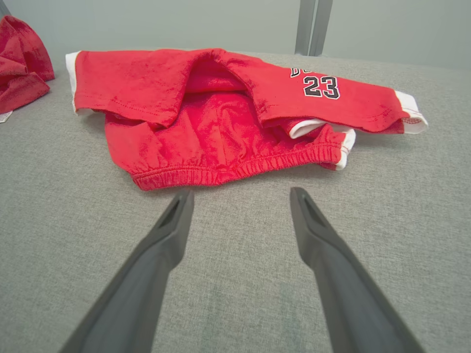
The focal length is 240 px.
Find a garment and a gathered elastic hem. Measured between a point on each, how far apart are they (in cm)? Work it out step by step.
Garment: pixel (221, 116), depth ≈ 25.3 cm
Gathered elastic hem: pixel (177, 175), depth ≈ 20.9 cm
Offset across the image ≈ 7.1 cm
Depth offset = 25.3 - 20.9 = 4.4 cm
Distance = sqrt(offset across the image^2 + depth offset^2) = sqrt(7.1^2 + 4.4^2) = 8.4 cm
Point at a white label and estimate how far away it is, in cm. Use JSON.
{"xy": [0, 118], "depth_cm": 32.4}
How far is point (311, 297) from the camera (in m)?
0.169
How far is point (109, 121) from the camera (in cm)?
26.0
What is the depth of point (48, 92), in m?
0.355
